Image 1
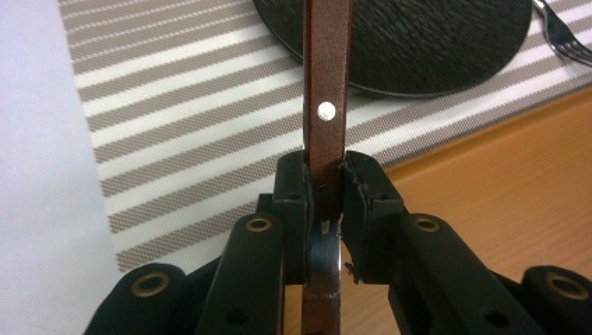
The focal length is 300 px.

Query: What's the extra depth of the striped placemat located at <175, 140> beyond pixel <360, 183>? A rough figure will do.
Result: About 11 cm
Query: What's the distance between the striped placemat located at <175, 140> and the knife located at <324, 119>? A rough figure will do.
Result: About 13 cm
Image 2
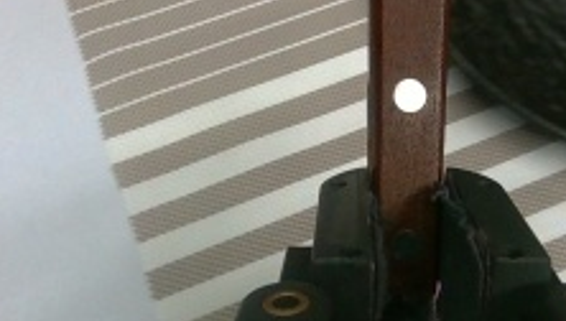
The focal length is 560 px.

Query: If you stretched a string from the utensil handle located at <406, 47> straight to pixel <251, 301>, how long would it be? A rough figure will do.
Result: About 5 cm
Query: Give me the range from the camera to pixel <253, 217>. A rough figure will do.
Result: About 21 cm
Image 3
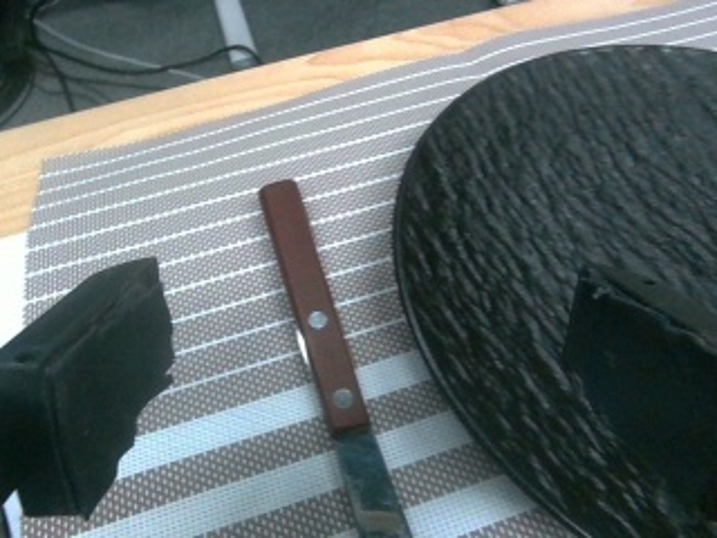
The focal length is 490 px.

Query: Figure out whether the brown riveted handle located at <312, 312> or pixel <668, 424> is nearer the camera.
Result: Pixel <668, 424>
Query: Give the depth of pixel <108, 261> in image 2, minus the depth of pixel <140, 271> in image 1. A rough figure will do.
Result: 15 cm
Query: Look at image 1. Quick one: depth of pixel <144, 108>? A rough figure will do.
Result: About 20 cm
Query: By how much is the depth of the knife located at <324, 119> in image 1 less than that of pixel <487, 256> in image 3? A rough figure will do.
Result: 8 cm
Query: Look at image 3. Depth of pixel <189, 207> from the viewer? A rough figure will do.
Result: About 20 cm
